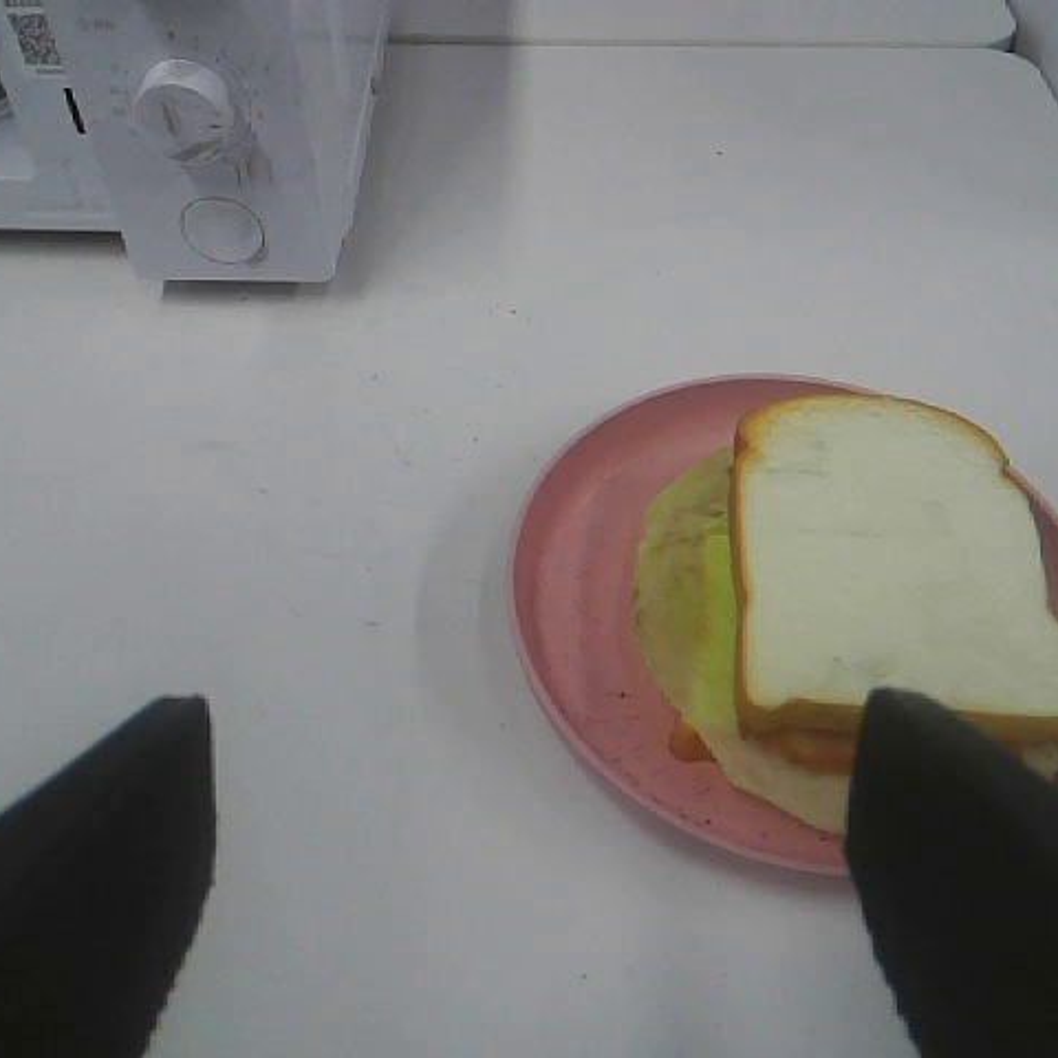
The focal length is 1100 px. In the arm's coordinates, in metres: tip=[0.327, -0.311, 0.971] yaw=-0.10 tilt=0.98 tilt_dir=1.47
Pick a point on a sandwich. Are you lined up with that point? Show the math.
Sandwich: at (887, 574)
Where the gripper would land if lowered vertically: below the image
Gap right in the image ≈ 0.126 m
Gap up in the image ≈ 0.145 m
Image right, in the arm's axes = (cos(yaw), sin(yaw)) = (cos(-0.10), sin(-0.10)) = (0.995, -0.100)
Image up, in the arm's axes = (-sin(yaw), cos(yaw)) = (0.100, 0.995)
Move = gap right × image right + gap up × image up = 0.126 × (0.995, -0.100) + 0.145 × (0.100, 0.995) = (0.140, 0.132) m
New position = tip + move = (0.327, -0.311) + (0.140, 0.132) = (0.467, -0.179) m
Length of the move = √(0.140² + 0.132²) = 0.192 m
Lined up (within 0.02 m)? 0.192 ≥ 0.02, so no
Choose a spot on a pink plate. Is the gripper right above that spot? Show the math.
Pink plate: at (578, 574)
Where the gripper would land if lowered vertically: below the image
Gap right in the image ≈ 0.027 m
Gap up in the image ≈ 0.175 m
Image right, in the arm's axes = (cos(yaw), sin(yaw)) = (cos(-0.10), sin(-0.10)) = (0.995, -0.100)
Image up, in the arm's axes = (-sin(yaw), cos(yaw)) = (0.100, 0.995)
Move = gap right × image right + gap up × image up = 0.027 × (0.995, -0.100) + 0.175 × (0.100, 0.995) = (0.044, 0.171) m
New position = tip + move = (0.327, -0.311) + (0.044, 0.171) = (0.371, -0.140) m
Length of the move = √(0.044² + 0.171²) = 0.177 m
Lined up (within 0.02 m)? 0.177 ≥ 0.02, so no
